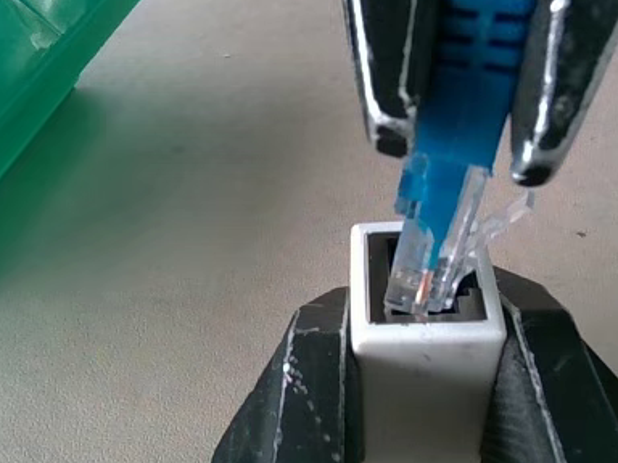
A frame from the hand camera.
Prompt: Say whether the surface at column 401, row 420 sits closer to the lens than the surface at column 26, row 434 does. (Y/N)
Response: Y.

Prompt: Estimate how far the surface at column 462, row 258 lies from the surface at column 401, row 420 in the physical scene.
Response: ~0.9 inches.

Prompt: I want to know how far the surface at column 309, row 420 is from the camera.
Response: ~2.4 inches.

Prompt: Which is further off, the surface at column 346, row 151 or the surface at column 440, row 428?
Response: The surface at column 346, row 151.

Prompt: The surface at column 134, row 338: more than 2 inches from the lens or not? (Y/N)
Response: Y.

